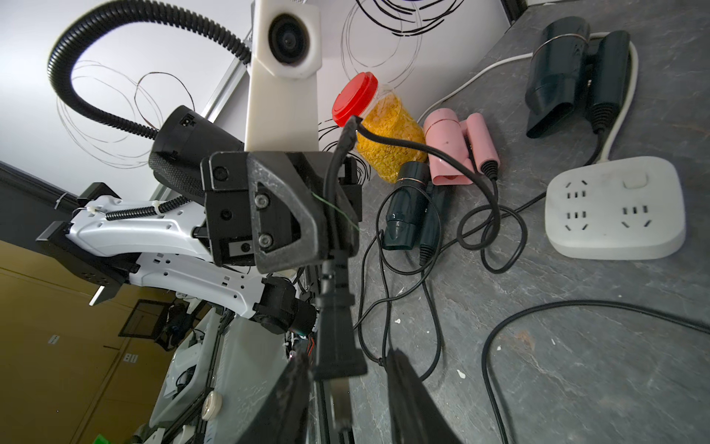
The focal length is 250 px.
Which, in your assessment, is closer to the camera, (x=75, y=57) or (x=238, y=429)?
(x=75, y=57)

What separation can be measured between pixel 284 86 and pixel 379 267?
39.9 cm

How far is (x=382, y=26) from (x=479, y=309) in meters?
0.583

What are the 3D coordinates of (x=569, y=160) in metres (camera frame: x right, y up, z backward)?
(0.296, 0.075, -0.329)

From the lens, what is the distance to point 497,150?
0.420 metres

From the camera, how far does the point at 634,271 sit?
23.9cm

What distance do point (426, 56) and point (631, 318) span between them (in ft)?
1.985

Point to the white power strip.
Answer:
(614, 208)

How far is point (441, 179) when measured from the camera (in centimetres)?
42.4

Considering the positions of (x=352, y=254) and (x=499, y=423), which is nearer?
(x=352, y=254)

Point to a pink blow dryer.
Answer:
[448,146]

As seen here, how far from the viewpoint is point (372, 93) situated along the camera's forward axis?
45.5cm

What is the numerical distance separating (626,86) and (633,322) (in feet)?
0.932

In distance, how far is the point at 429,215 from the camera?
1.381ft

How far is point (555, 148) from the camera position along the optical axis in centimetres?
35.1

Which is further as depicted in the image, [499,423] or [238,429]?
[238,429]

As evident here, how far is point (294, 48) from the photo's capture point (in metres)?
0.138

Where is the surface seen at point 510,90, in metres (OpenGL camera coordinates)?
(0.304, 0.227, -0.463)

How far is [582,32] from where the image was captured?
1.134 ft
